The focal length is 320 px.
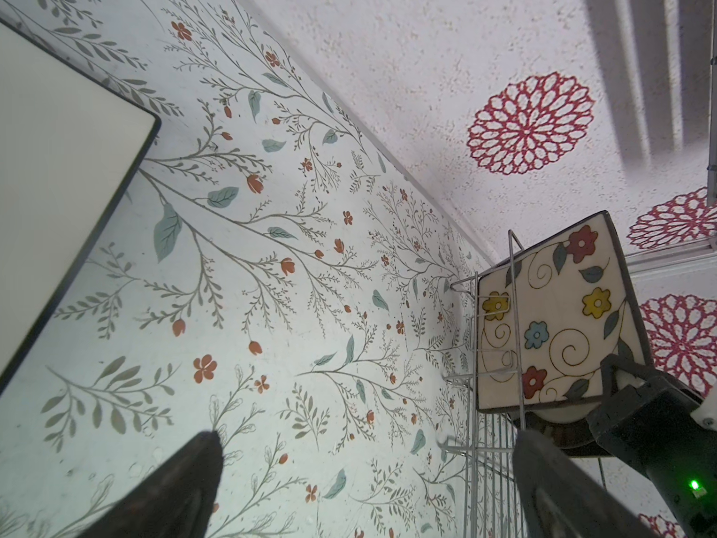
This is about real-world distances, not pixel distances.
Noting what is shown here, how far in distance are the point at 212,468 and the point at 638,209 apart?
2.518 feet

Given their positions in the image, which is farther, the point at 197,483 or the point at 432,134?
the point at 432,134

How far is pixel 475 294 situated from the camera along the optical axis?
0.523 meters

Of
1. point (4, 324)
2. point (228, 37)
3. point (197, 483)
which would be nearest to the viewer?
point (197, 483)

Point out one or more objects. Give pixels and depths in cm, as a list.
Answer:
- flowered plate [553,320]: 37.8 cm

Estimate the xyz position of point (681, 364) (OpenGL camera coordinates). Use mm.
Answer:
(637, -175, -600)

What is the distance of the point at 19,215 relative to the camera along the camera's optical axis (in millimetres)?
152

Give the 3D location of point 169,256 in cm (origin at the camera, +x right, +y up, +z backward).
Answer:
(-12.9, 0.8, -22.1)

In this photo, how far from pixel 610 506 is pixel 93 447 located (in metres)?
0.225

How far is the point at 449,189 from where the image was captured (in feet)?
1.940

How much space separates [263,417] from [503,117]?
476 mm

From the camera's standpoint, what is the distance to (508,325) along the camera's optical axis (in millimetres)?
435

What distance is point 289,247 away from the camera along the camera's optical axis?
0.298 metres

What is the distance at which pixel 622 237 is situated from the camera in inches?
25.57

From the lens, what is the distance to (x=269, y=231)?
286 millimetres

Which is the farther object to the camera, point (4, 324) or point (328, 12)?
point (328, 12)

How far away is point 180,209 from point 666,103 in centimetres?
59.3

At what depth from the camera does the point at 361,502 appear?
0.289m
